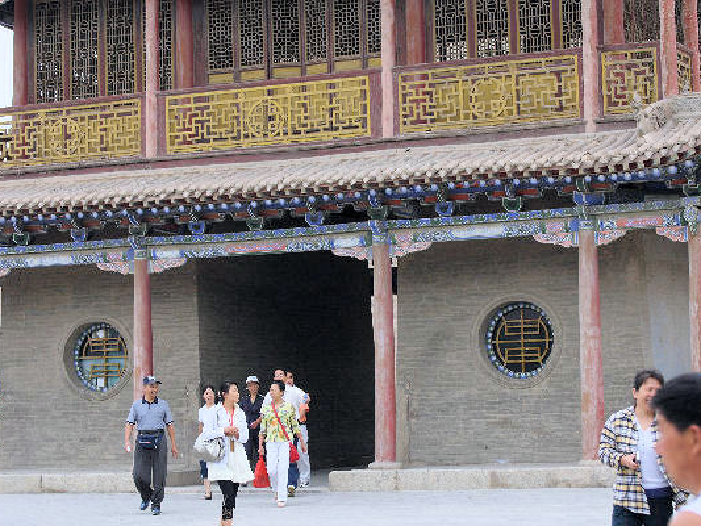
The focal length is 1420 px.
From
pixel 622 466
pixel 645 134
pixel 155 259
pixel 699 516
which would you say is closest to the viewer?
pixel 699 516

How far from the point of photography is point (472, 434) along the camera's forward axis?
667 inches

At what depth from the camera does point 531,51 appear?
1749cm

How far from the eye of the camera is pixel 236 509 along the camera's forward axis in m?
14.6

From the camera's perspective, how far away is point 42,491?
17657mm

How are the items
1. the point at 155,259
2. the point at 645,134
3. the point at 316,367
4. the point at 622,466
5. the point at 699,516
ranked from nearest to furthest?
1. the point at 699,516
2. the point at 622,466
3. the point at 645,134
4. the point at 155,259
5. the point at 316,367

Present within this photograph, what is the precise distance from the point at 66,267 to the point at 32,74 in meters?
2.92

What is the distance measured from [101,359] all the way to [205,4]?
503 centimetres

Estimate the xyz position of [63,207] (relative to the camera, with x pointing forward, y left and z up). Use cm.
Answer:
(1725, 349, 68)

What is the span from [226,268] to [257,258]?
98 cm

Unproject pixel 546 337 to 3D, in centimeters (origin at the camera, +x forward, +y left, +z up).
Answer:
(1672, -231, -88)

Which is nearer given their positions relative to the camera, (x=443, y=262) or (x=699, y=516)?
(x=699, y=516)

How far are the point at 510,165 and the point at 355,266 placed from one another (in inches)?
296

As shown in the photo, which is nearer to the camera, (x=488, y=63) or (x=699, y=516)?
(x=699, y=516)

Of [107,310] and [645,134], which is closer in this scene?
[645,134]

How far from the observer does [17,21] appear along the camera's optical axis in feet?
66.0

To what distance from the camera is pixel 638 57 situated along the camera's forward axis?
16.5 meters

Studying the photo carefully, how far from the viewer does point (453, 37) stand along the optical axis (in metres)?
17.9

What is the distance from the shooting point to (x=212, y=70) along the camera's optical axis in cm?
1923

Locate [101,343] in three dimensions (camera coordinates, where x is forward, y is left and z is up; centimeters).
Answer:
(1926, 338, -110)

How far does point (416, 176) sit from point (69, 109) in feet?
19.1

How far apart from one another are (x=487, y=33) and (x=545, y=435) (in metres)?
5.07

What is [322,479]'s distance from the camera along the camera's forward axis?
18814 millimetres
